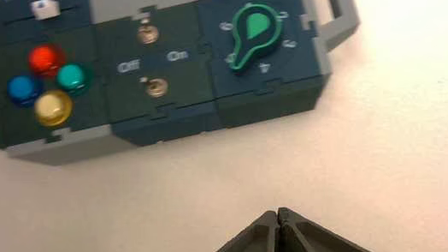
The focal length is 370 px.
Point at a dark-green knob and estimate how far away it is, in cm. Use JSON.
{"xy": [252, 31], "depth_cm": 31.5}
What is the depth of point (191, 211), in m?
0.403
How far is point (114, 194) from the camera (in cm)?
41.0
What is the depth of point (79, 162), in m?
0.417
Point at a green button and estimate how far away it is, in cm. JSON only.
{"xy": [72, 78], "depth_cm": 32.8}
